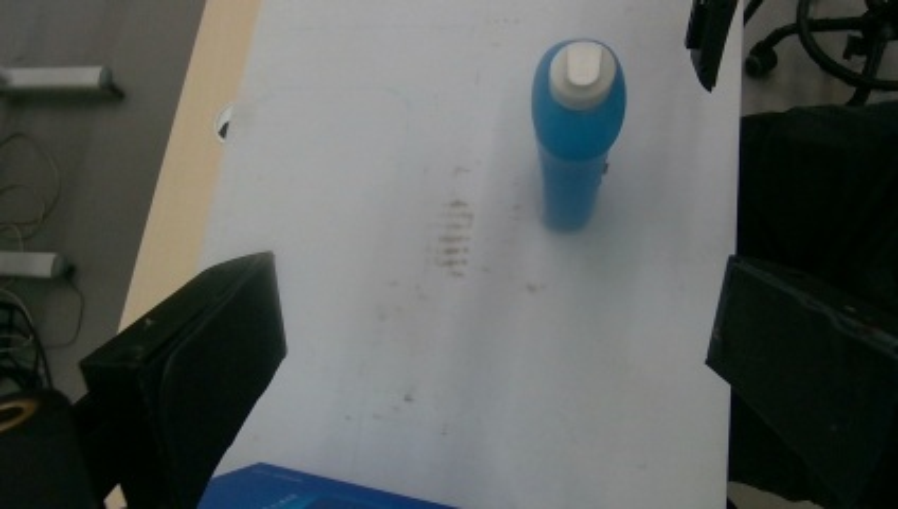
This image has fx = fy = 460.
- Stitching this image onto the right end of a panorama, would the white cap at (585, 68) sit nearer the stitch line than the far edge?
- no
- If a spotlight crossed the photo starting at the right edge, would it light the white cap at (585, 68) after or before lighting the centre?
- before
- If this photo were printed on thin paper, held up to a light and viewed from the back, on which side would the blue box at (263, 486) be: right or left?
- right
